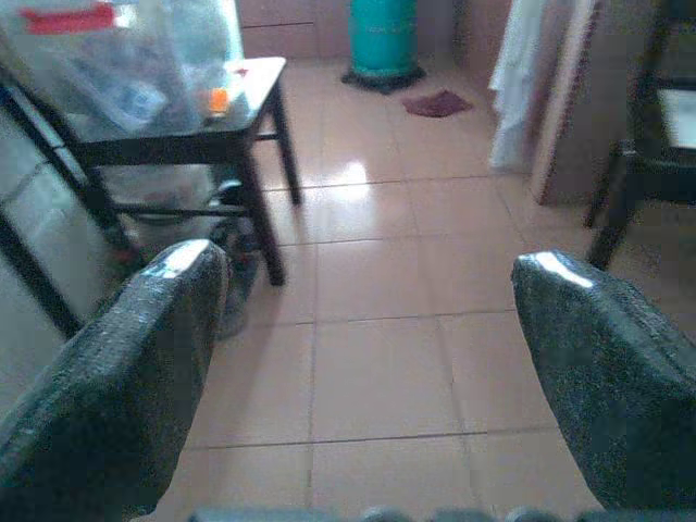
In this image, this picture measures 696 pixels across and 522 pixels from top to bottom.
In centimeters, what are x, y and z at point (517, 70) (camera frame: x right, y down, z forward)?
(44.2, -48.5, 115.4)

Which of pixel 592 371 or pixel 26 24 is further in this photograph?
pixel 26 24

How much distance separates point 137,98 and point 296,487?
0.72 m

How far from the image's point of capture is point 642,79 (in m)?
0.86

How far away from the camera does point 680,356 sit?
0.06 metres

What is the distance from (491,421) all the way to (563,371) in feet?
2.65

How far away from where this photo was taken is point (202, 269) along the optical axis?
8.4 centimetres

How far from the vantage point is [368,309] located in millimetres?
1003

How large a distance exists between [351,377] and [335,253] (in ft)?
1.20

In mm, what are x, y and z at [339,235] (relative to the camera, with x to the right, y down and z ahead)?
(-23, -54, 1202)

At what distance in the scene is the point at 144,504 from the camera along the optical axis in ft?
0.22

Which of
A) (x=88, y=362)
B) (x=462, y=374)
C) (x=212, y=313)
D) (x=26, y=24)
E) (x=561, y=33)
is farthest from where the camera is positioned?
(x=561, y=33)

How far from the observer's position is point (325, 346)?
0.94 meters

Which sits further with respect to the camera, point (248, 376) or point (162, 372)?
point (248, 376)

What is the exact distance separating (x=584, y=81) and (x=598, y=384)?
1114mm

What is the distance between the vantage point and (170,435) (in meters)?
0.07

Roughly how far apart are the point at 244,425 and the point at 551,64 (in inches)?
43.77

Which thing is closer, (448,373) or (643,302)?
(643,302)

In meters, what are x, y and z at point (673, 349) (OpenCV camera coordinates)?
(0.045, 0.013, 0.061)

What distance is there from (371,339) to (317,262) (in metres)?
0.28

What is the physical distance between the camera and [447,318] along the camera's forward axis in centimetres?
96.6

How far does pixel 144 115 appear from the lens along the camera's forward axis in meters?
0.77

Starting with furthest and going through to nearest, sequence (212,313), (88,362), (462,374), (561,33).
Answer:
(561,33) > (462,374) > (212,313) > (88,362)
